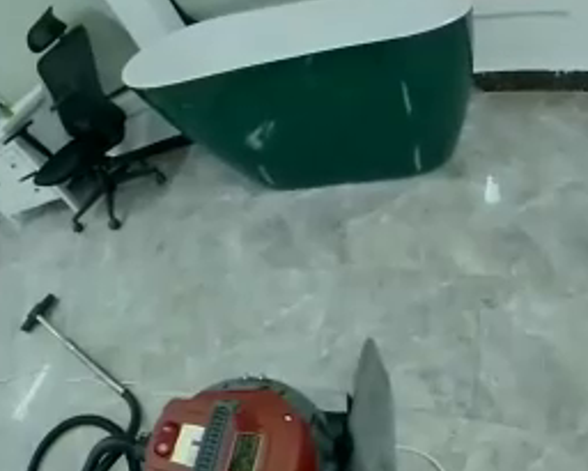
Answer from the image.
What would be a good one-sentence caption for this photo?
A red vacuum cleaner sits on a grey floor near a dark green bathtub and a black office chair.

How far is the spot at pixel (384, 136) from where the picture was taken? No need to be exact.
4ft

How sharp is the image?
The image is rather soft and blurry, with little fine detail.

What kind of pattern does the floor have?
Faint, marble-like veining

